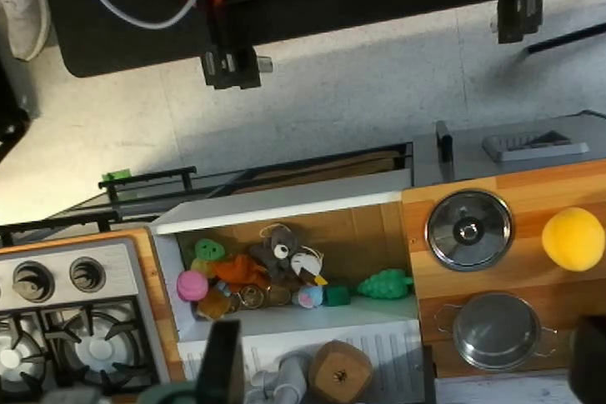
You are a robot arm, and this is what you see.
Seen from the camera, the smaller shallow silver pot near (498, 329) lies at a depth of 777 mm.
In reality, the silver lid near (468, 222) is 101 mm wide.
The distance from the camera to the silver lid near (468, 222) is 730 mm.
